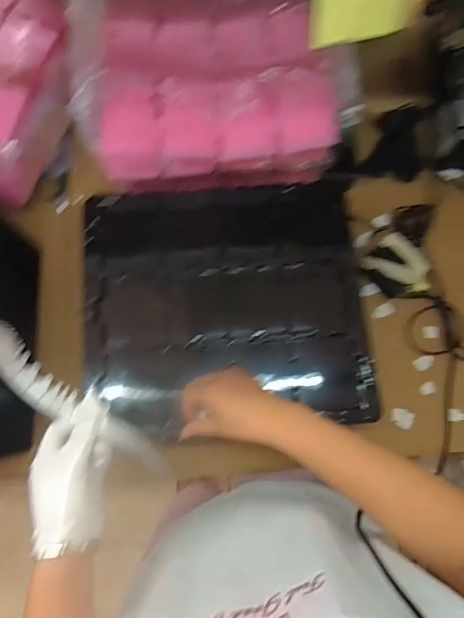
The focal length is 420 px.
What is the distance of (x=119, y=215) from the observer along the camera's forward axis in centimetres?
58.7

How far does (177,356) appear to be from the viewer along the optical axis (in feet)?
1.86

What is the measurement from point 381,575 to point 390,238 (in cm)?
48.7

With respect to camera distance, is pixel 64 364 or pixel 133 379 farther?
pixel 64 364

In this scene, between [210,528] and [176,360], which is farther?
[176,360]

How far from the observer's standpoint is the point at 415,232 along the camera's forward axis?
27.32 inches

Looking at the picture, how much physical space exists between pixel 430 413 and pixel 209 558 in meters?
0.42

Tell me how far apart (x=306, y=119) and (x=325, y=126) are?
0.03 metres

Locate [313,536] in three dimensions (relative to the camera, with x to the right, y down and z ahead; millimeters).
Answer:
(72, 202, 370)

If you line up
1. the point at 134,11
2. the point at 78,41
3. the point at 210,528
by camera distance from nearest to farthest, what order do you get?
1. the point at 210,528
2. the point at 78,41
3. the point at 134,11

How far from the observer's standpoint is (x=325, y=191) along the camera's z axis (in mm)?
603

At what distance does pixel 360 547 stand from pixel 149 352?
13.37 inches

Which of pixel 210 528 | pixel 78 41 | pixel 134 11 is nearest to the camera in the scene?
pixel 210 528

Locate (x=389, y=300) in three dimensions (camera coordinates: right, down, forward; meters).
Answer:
(0.255, -0.014, 0.680)

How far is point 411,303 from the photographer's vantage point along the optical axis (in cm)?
67.5

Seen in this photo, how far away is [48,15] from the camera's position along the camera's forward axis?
610 mm

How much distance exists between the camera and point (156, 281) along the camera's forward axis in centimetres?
59.6

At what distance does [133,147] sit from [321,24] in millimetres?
318

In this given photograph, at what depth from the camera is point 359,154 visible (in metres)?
0.72

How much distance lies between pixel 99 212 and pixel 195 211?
133 millimetres

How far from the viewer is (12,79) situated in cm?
58.1

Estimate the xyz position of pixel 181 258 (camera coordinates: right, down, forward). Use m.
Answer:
(-0.073, -0.074, 0.609)

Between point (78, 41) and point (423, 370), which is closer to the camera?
point (78, 41)
